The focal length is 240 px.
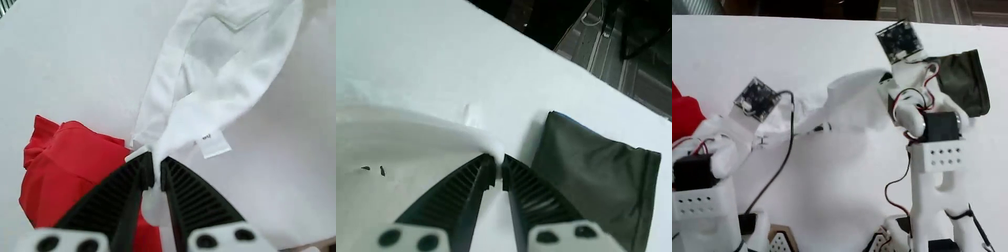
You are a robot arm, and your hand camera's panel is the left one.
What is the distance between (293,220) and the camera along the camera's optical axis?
0.24m

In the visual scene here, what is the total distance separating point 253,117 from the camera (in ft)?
0.84

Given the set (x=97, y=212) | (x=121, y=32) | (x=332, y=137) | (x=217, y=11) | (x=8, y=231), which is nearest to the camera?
(x=97, y=212)

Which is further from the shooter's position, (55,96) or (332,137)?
(55,96)

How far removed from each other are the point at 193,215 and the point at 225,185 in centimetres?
18.8

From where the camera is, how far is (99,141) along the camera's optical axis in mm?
301

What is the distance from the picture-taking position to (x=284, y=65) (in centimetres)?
24.7

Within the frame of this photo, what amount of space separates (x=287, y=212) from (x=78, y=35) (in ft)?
1.19

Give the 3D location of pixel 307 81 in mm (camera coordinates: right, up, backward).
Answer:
(140, 44, -238)

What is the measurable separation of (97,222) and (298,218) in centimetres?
22.3

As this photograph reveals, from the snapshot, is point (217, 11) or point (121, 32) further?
point (121, 32)

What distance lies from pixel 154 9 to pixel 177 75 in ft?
0.32

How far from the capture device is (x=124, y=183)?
106mm

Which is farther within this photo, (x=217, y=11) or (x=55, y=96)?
(x=55, y=96)

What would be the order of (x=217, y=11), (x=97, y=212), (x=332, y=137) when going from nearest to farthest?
(x=97, y=212)
(x=332, y=137)
(x=217, y=11)

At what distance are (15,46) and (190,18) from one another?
0.33m

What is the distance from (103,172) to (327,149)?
23.9 centimetres

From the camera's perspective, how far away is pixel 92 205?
90 millimetres

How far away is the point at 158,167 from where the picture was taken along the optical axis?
0.14 metres

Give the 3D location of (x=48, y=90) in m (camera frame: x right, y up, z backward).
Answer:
(-0.190, 0.055, -0.380)

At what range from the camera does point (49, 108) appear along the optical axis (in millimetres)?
377

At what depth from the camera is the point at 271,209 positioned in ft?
0.80

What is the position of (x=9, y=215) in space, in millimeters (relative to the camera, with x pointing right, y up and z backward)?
(-268, -151, -401)
